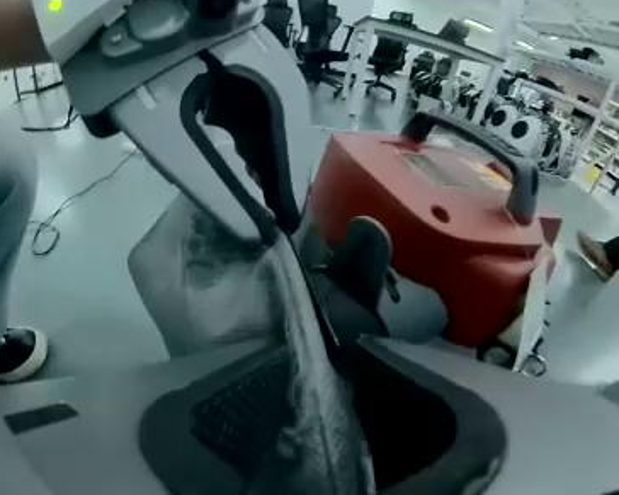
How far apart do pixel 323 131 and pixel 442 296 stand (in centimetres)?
148.1

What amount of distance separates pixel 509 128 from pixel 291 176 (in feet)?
8.438

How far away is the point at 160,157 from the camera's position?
0.101m

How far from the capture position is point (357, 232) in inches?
5.03

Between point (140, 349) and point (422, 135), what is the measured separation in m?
0.592

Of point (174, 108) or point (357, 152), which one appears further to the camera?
point (357, 152)

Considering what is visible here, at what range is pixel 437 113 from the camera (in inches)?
7.58

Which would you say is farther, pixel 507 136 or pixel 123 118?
pixel 507 136

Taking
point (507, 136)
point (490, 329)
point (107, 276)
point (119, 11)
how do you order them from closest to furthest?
point (119, 11) < point (490, 329) < point (107, 276) < point (507, 136)

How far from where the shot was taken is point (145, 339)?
472 mm

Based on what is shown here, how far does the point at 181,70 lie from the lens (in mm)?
98

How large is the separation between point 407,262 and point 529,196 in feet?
0.339

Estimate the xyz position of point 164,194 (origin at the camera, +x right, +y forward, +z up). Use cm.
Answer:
(-49.7, 80.3, 16.9)

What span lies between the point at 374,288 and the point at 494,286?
74 millimetres

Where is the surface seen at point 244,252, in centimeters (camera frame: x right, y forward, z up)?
(-3.4, 13.3, -0.3)

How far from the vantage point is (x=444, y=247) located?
12.9cm

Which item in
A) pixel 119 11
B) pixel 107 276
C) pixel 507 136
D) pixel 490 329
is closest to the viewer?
pixel 119 11

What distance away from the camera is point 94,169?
33.96 inches

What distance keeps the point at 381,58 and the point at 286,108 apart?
3.347 metres

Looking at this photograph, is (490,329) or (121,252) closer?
(490,329)

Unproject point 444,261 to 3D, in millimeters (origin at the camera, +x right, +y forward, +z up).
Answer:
(75, 133, -9)

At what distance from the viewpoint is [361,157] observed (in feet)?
0.569

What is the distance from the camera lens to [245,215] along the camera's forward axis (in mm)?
124
